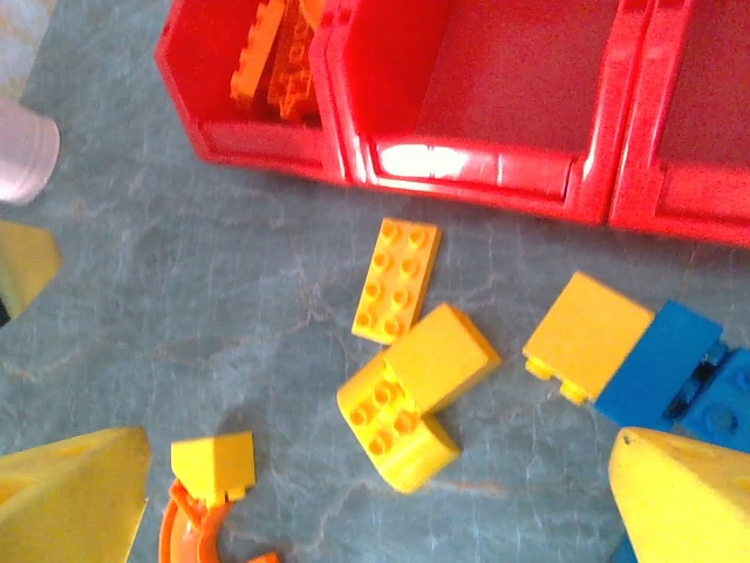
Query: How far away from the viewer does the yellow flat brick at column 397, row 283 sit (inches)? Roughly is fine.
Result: 9 in
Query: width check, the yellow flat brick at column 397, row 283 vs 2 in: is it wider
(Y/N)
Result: N
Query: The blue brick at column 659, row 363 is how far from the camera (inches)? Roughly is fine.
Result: 6 in
